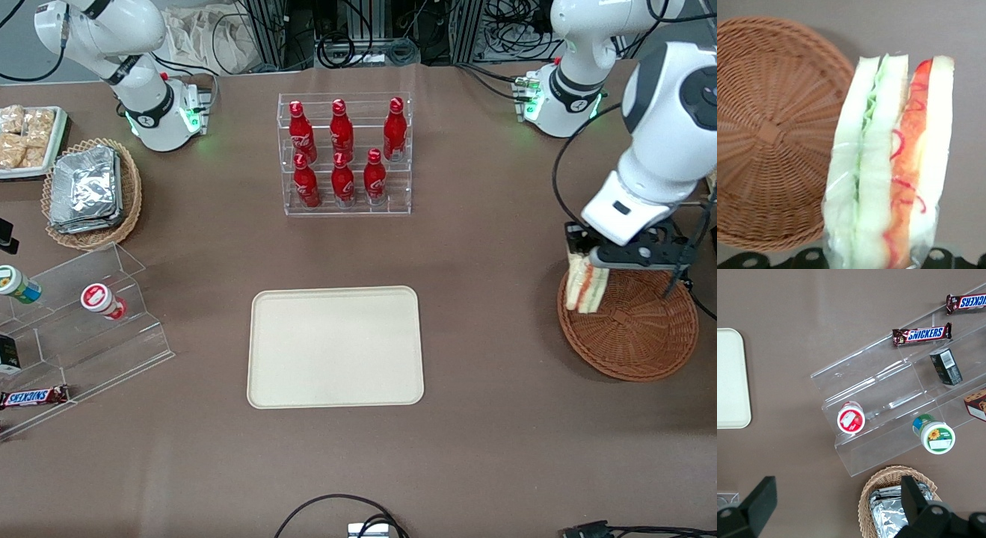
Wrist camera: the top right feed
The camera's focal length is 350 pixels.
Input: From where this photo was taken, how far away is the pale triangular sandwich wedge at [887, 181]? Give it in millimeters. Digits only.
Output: 132
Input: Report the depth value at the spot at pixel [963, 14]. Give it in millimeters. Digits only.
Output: 428
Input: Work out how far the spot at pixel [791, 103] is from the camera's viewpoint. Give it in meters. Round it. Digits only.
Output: 0.48
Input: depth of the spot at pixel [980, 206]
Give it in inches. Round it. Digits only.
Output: 18
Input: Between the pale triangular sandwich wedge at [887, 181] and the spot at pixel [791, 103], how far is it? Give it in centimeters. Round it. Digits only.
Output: 36
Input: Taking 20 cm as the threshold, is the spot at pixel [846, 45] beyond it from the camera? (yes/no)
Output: yes
